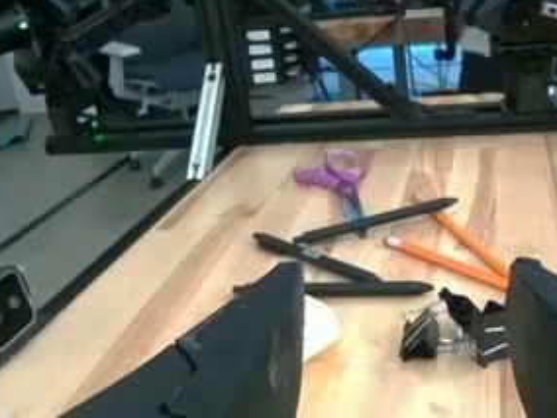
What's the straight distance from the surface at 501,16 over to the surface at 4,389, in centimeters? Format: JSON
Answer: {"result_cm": 45.0}
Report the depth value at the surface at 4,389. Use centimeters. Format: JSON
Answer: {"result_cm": 42.0}
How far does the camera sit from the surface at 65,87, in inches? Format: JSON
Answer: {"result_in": 33.0}
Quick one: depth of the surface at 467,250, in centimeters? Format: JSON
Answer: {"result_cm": 47.4}
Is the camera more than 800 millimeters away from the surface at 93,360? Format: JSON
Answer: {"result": false}
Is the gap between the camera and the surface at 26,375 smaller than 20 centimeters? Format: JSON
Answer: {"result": false}
